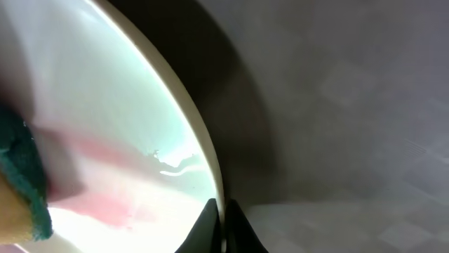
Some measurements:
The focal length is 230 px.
1. What is the full left/right, up/down, forward/back move of the jaws toward the sponge? Reply in plain English.
About 10.9 cm to the left, 2.9 cm down and 1.9 cm forward.
